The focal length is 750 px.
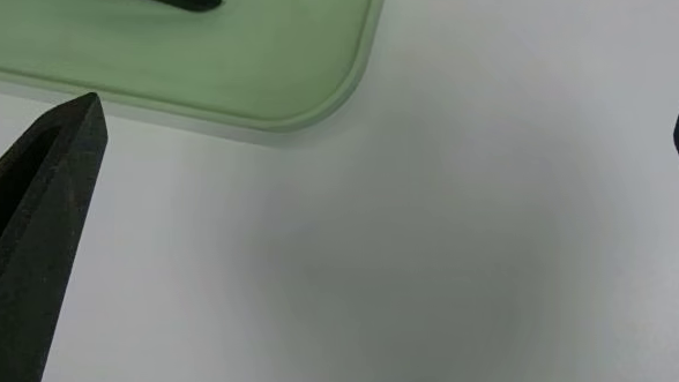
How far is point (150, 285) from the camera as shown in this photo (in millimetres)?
286

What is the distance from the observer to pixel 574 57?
266 millimetres

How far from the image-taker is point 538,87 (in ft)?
0.874

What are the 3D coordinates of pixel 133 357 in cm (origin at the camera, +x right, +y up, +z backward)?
(-7.7, -6.2, -28.1)

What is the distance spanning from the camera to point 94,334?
0.287 metres

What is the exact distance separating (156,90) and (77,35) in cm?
5.0

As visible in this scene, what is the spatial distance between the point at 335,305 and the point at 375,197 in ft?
0.134

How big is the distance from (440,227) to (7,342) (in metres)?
0.192

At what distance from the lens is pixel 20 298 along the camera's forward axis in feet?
0.294

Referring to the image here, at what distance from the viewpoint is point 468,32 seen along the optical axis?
0.278m

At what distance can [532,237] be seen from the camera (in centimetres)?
25.5

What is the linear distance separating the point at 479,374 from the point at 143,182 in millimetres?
147

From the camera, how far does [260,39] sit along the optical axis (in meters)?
0.297

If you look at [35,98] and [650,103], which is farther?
[35,98]

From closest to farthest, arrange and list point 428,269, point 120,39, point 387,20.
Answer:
1. point 428,269
2. point 387,20
3. point 120,39

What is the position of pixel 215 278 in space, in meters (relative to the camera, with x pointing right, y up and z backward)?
(-0.046, -0.032, -0.280)

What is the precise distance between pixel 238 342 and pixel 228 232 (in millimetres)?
41

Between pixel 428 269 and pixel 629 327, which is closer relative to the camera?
pixel 629 327

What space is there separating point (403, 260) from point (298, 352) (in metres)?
0.049

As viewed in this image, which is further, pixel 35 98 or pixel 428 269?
pixel 35 98

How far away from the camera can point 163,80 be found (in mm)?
304

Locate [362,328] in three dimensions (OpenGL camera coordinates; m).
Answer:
(0.008, -0.047, -0.262)

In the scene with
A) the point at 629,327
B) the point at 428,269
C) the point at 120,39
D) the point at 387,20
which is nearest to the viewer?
the point at 629,327
